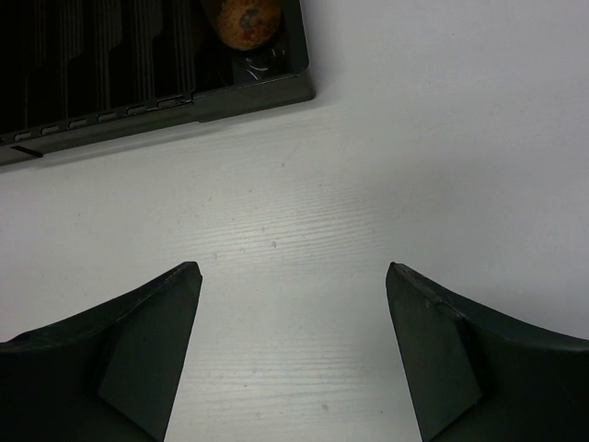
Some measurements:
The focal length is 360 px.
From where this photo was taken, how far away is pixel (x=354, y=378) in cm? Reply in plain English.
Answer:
I'd say 27.4 cm.
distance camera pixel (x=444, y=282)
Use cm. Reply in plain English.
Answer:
About 27.1 cm.
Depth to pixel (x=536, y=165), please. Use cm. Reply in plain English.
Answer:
Estimated at 26.8 cm.
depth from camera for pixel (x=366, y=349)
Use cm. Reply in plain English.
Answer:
Pixel (x=366, y=349) sits about 27.5 cm away.
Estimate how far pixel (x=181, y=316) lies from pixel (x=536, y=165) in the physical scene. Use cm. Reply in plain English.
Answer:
approx 27.3 cm
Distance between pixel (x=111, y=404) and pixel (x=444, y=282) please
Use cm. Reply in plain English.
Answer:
I get 24.6 cm.
